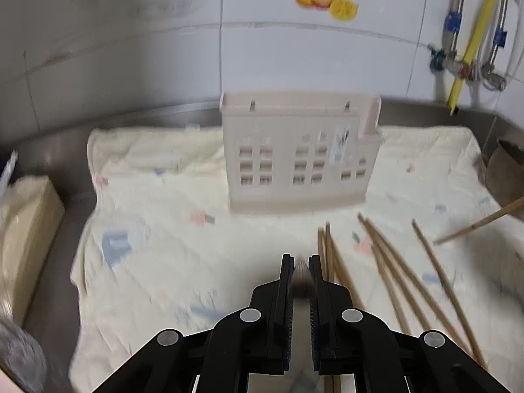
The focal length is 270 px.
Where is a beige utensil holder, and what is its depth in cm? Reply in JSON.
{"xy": [299, 154], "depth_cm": 29.3}
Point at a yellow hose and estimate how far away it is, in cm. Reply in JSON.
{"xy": [481, 24], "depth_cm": 34.2}
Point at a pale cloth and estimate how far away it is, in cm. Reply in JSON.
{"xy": [169, 236], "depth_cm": 29.1}
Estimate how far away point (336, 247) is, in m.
0.308
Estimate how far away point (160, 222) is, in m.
0.303
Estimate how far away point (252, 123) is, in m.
0.260
